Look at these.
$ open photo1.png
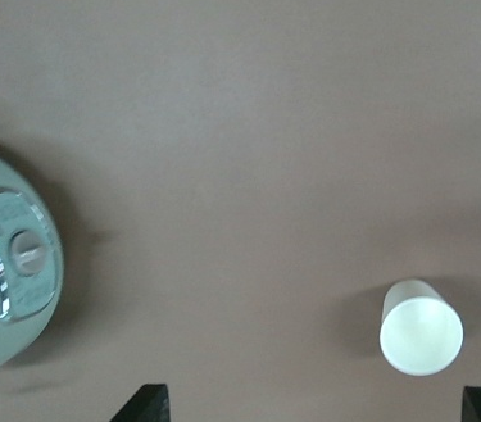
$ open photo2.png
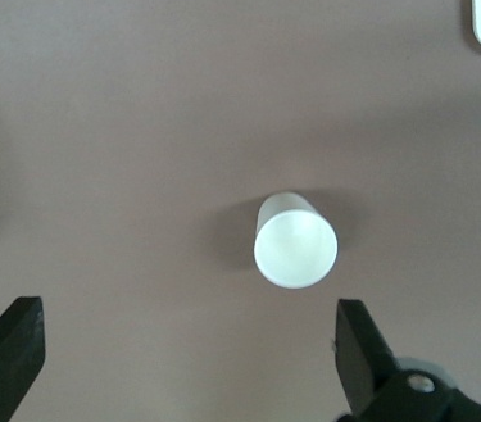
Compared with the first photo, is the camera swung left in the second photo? no
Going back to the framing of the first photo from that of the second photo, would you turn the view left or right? left
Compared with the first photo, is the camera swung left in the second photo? no
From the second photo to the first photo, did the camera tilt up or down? up
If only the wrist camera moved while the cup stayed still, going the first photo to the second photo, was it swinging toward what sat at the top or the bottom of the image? the bottom
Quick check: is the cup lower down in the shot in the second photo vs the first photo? no
